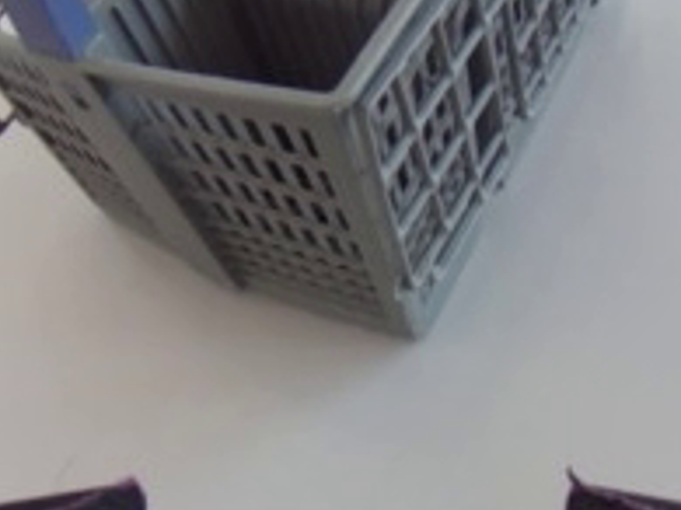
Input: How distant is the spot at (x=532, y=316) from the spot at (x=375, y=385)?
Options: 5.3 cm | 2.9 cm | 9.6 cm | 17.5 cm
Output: 5.3 cm
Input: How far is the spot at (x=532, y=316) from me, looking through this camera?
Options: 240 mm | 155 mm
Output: 240 mm
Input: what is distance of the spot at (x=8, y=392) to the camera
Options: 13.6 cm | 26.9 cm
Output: 26.9 cm
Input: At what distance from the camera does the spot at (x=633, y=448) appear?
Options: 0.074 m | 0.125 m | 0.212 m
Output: 0.212 m
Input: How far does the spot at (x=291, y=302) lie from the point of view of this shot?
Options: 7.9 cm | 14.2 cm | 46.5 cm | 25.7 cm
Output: 25.7 cm
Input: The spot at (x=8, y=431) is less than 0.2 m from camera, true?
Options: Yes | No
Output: No
